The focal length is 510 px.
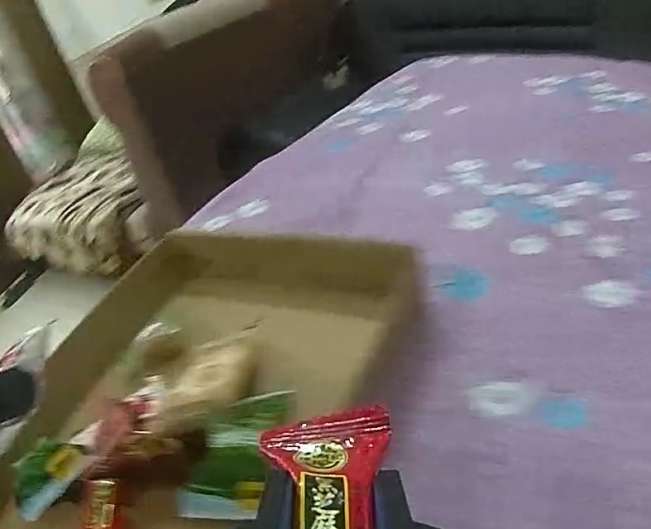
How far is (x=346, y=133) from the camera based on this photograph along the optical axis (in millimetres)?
525

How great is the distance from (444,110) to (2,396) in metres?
0.489

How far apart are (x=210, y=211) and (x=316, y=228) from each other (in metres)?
0.124

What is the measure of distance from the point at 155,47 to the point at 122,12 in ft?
5.289

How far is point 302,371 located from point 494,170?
233 millimetres

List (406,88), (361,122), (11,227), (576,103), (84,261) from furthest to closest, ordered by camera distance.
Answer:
(11,227)
(84,261)
(406,88)
(361,122)
(576,103)

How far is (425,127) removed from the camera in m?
0.496

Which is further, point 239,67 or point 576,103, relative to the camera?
point 239,67

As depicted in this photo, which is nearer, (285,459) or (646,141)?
(285,459)

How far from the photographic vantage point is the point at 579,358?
22.4cm

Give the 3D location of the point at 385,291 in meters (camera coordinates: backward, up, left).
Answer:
(-0.302, -0.016, -0.035)

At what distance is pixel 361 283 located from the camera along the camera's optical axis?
0.308m

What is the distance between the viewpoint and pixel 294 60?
1569 millimetres

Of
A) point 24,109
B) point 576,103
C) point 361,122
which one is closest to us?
point 576,103

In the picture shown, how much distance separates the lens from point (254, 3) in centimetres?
142.0

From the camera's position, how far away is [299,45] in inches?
62.03

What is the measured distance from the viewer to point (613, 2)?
3.433 feet

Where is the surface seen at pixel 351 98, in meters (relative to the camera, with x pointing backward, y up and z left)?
(-1.469, 0.501, -0.074)

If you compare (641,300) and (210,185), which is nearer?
(641,300)

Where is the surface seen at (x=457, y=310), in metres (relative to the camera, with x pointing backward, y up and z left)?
(-0.278, -0.025, -0.074)

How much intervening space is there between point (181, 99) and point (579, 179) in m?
1.170

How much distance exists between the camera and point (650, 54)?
1036 mm

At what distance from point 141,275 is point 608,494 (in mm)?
324
